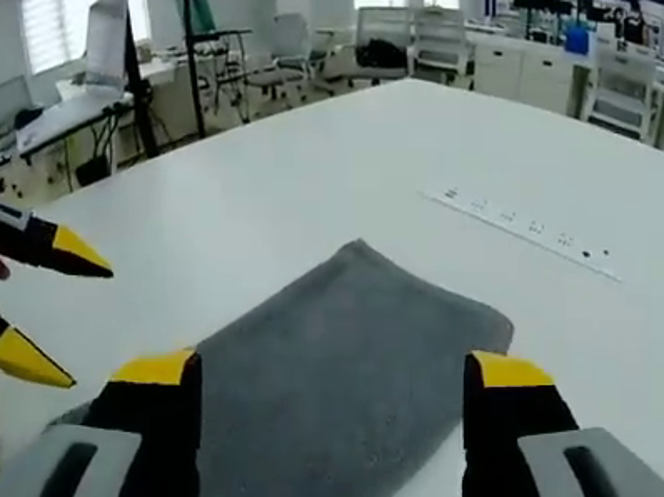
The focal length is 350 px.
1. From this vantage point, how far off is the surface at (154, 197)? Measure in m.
0.497 m.
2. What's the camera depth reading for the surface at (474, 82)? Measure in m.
2.427 m.
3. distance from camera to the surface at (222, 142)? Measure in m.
0.662 m.
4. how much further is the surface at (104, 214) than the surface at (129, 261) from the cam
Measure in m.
0.082 m.
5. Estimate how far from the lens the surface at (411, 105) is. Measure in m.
0.807 m.
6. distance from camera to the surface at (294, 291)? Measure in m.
0.331 m.
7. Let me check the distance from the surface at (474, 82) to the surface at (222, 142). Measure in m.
2.482 m.
